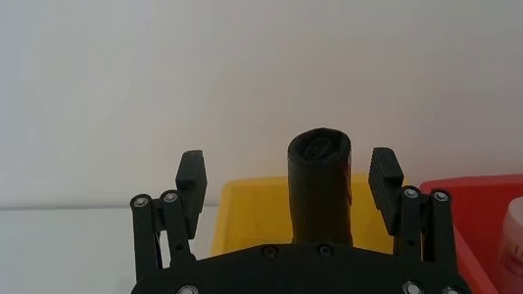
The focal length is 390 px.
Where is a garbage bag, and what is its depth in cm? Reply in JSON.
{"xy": [322, 188], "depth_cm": 24.9}
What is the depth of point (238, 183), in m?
0.41
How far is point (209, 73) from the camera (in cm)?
42.4
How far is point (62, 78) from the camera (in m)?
0.43
